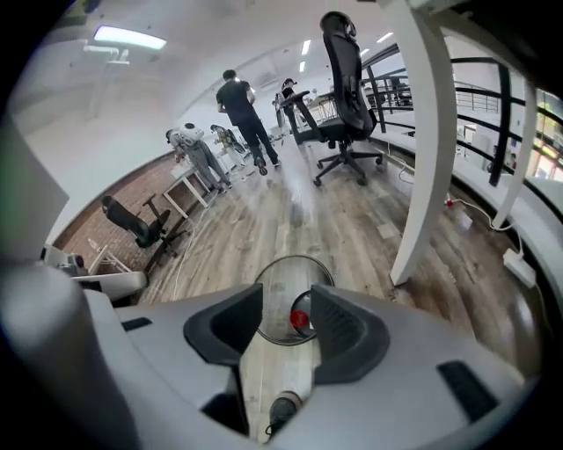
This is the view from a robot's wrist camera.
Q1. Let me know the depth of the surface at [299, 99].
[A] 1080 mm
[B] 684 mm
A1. [B] 684 mm

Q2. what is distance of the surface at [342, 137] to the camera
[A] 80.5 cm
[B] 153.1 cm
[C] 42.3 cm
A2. [A] 80.5 cm

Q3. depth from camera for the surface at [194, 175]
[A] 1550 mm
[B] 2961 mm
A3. [B] 2961 mm

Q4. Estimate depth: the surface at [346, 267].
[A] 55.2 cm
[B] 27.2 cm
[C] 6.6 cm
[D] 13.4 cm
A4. [A] 55.2 cm

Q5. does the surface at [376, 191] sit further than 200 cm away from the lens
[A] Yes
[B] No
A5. [B] No

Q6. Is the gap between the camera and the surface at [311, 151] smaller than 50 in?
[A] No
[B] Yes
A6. [A] No

